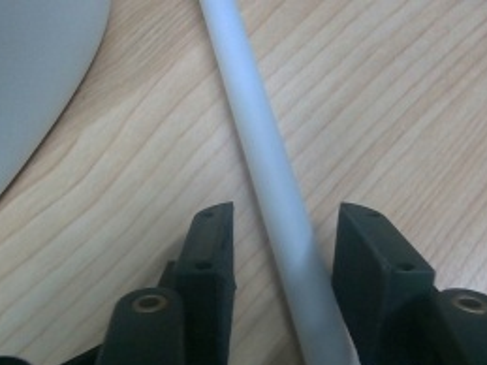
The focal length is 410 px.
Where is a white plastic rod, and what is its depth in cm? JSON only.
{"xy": [329, 352], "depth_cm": 9.6}
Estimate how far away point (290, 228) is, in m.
0.110
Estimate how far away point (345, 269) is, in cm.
8.9
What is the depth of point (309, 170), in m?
0.124
